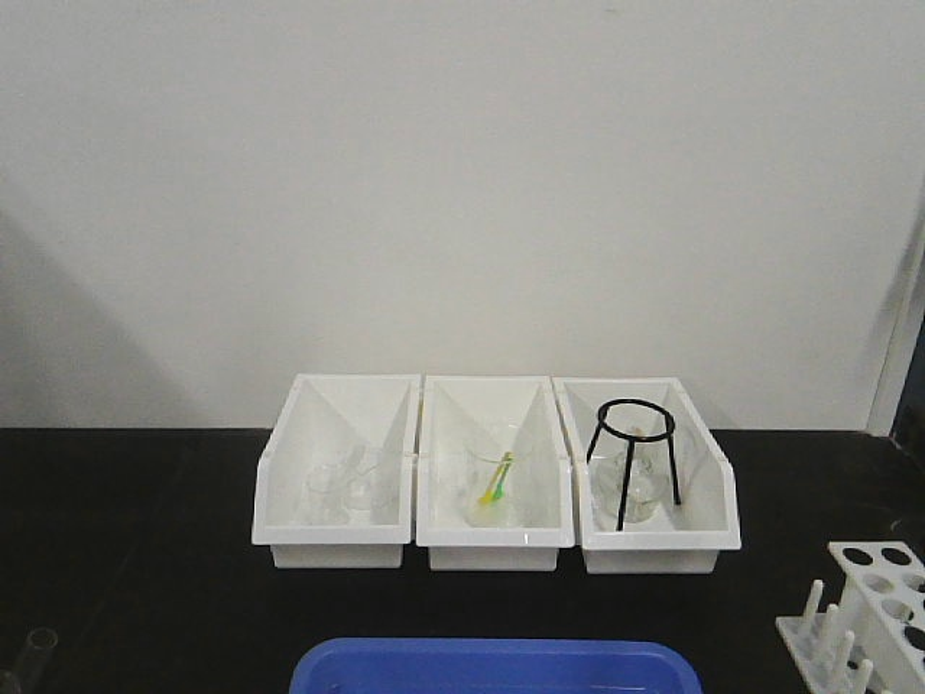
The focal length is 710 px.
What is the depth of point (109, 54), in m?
0.784
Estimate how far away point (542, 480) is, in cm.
86.1
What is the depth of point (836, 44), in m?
0.773
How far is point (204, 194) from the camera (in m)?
0.852
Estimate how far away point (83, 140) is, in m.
0.821
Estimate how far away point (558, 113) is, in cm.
80.8
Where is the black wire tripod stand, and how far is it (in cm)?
(671, 417), 84.6 cm
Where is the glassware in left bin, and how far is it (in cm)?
(331, 495), 82.4 cm
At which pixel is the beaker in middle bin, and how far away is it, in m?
(492, 448), 0.893 m
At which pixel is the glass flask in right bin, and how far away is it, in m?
(643, 500), 0.813 m
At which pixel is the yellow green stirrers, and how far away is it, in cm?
(493, 493), 81.6 cm
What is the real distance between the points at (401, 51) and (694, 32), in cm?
32.1
